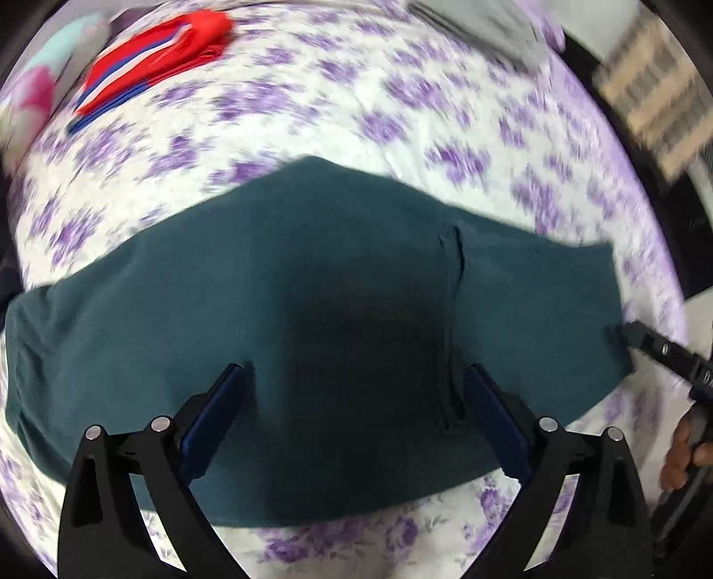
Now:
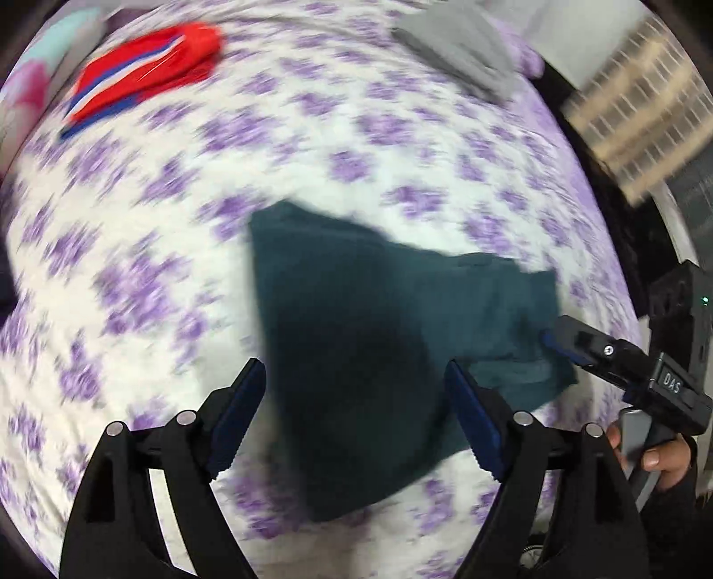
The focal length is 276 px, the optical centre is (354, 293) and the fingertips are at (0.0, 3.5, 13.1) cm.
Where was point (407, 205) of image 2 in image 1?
[452, 168]
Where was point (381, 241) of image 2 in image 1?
[427, 203]
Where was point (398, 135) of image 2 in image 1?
[431, 98]
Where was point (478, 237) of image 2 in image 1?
[529, 204]
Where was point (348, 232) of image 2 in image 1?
[389, 195]
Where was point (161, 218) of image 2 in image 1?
[169, 191]
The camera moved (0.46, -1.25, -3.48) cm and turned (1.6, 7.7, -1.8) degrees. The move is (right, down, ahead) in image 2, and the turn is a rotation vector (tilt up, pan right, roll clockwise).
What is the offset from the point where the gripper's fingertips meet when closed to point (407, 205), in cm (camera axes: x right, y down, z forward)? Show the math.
In image 1: (452, 168)
Lens distortion: too large to triangulate
Depth ≈ 23.4 cm
Right of the camera ≈ 4.8 cm
Down from the camera ≈ -7.8 cm
Offset = (right, down, depth) - fingertips = (4.8, -7.8, 23.4) - (0.0, 3.5, 13.1) = (4.8, -11.3, 10.3) cm
Is that point where the fingertips would close? no
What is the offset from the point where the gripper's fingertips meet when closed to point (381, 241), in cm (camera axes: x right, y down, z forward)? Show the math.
In image 1: (427, 203)
Lens distortion: too large to triangulate
Depth ≈ 20.8 cm
Right of the camera = (x - centre x) × depth / focal length = (381 - 354) × 20.8 / 276 = 2.0 cm
Down from the camera = (y - centre y) × depth / focal length = (241 - 293) × 20.8 / 276 = -3.9 cm
Offset = (right, down, depth) - fingertips = (2.0, -3.9, 20.8) - (0.0, 3.5, 13.1) = (2.0, -7.4, 7.7) cm
Is that point where the fingertips would close? no
